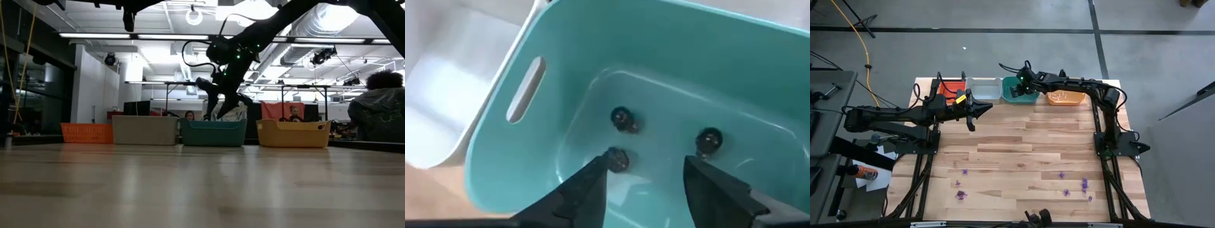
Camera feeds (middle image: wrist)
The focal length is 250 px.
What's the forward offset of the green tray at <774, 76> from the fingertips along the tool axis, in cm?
5.1 cm
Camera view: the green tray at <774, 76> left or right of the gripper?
right
